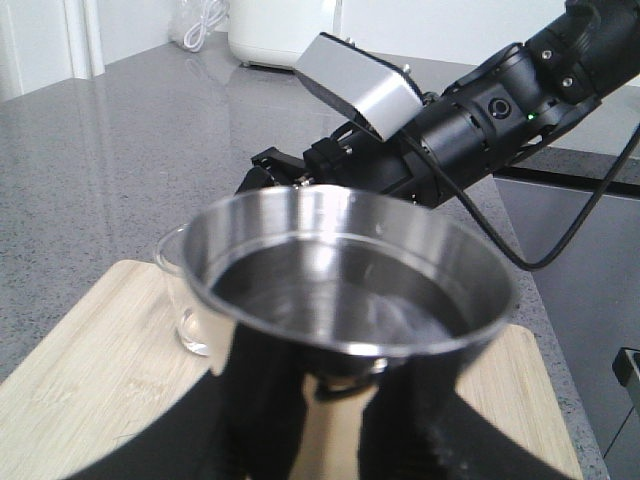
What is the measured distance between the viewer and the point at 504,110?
291 millimetres

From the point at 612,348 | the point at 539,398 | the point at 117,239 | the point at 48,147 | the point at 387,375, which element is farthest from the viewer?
the point at 612,348

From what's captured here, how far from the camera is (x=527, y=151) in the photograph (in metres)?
0.306

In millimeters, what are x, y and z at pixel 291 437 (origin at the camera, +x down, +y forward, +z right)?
(31, 71, -4)

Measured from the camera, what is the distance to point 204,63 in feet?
3.122

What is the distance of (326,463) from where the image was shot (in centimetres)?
7.4

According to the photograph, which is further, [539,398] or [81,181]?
[81,181]

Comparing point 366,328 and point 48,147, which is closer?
point 366,328

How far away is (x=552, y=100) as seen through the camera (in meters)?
0.290

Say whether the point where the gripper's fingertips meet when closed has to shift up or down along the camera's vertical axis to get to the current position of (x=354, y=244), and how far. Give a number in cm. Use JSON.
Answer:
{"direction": "up", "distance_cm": 2.7}

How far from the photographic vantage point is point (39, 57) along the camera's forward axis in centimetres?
69.9

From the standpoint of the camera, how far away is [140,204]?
1.454 feet

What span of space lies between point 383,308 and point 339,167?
15.5 centimetres

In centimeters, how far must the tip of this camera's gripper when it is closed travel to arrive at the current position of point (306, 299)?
1.4

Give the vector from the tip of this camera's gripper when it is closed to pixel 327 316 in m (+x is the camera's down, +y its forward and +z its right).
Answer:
(-0.010, 0.001, 0.002)

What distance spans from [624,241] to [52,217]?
78.5cm

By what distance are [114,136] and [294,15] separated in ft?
1.452

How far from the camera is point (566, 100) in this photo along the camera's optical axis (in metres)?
0.288

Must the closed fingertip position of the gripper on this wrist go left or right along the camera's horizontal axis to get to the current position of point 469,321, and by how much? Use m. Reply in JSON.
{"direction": "right", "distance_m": 0.030}

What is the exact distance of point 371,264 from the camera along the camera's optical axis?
12.1 centimetres

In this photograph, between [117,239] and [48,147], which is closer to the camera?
[117,239]

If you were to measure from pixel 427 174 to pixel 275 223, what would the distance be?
17.3 cm

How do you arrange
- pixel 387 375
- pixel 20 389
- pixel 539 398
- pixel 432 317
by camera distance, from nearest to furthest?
pixel 387 375 → pixel 432 317 → pixel 20 389 → pixel 539 398

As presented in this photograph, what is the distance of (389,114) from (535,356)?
178 millimetres

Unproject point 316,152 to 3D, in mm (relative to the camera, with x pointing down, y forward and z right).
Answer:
(-37, 270, -2)

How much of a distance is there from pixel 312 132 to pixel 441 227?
0.570 meters

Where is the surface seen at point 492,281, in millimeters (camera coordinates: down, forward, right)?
(12, 96, 33)
